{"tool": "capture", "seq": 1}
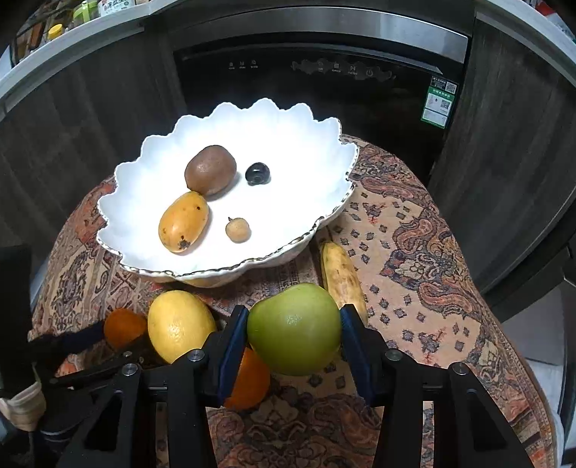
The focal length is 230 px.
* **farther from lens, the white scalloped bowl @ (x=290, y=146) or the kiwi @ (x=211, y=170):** The white scalloped bowl
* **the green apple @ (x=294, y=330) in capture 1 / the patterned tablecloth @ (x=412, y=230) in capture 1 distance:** 19.5 centimetres
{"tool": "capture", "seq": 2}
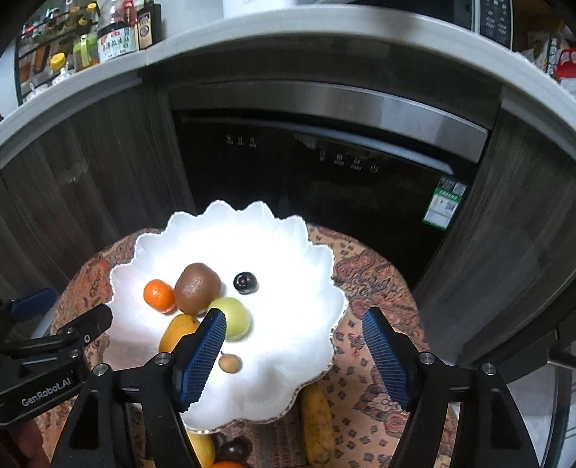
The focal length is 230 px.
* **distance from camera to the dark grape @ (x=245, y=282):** 28.6 centimetres
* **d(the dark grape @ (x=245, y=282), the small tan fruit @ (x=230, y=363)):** 10.4 centimetres
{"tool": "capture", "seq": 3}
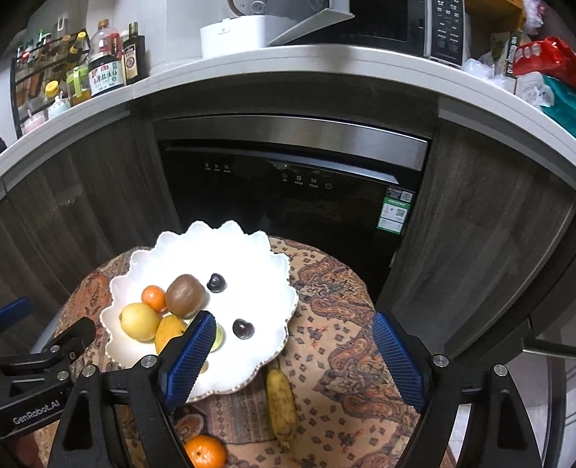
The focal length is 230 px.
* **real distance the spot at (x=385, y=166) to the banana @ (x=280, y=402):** 35.7 centimetres
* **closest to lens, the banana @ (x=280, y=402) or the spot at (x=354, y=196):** The banana @ (x=280, y=402)
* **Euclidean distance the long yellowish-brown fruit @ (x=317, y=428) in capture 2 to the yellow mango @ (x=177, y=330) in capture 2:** 17.6 centimetres
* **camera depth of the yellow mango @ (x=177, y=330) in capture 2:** 21.9 centimetres
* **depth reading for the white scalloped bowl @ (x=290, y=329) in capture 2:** 25.3 centimetres
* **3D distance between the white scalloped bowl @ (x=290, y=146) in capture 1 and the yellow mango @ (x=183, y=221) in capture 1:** 16.9 centimetres
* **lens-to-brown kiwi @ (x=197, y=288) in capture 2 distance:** 24.7 centimetres
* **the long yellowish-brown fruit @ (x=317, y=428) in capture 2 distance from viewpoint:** 16.0 centimetres
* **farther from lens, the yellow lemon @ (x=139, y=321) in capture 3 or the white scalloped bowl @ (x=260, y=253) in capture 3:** The white scalloped bowl
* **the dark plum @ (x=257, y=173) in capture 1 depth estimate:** 26.7 centimetres
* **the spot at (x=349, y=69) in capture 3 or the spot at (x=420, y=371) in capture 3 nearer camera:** The spot at (x=420, y=371) in capture 3
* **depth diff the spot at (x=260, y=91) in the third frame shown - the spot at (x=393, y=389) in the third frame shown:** 10.3 centimetres
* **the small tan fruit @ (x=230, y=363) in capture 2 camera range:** 21.1 centimetres
